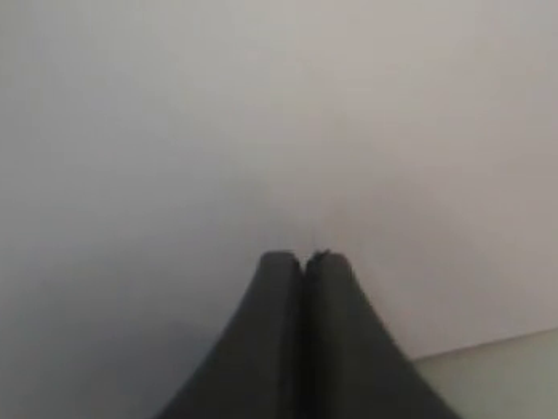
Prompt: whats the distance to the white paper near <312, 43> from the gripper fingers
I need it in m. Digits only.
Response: 0.058

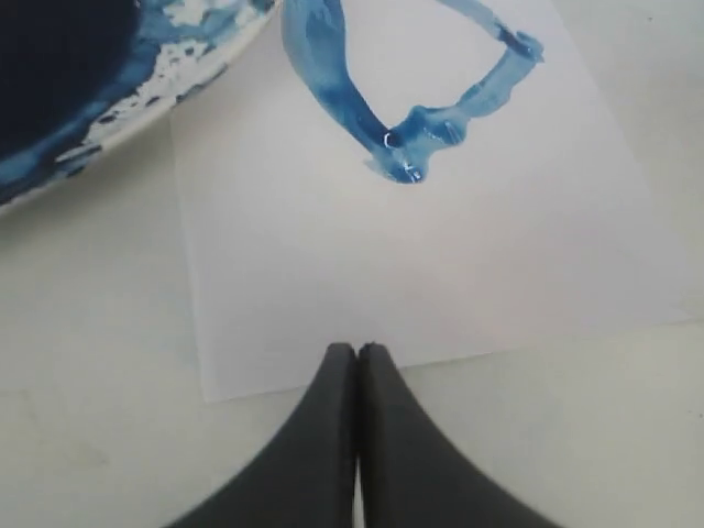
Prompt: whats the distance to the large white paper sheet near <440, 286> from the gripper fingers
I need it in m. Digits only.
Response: 0.074

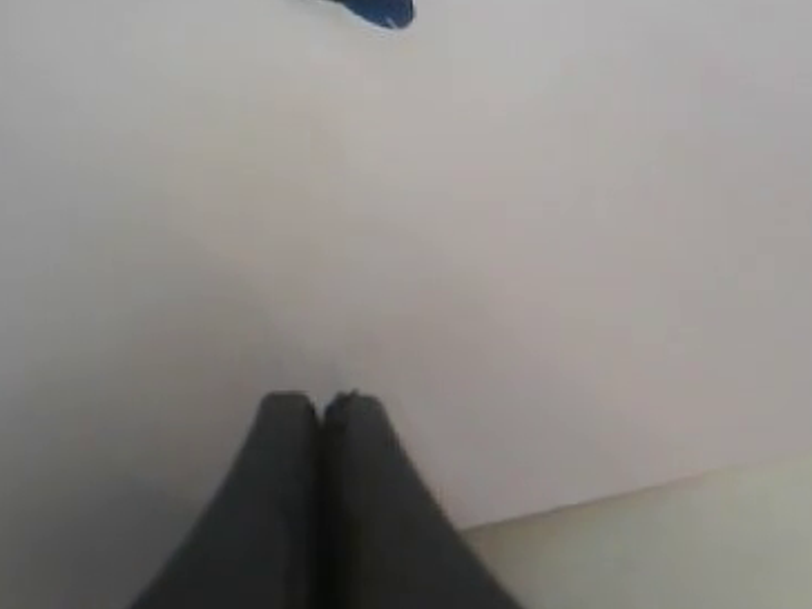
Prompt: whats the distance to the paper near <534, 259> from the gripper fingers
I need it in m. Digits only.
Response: 0.054

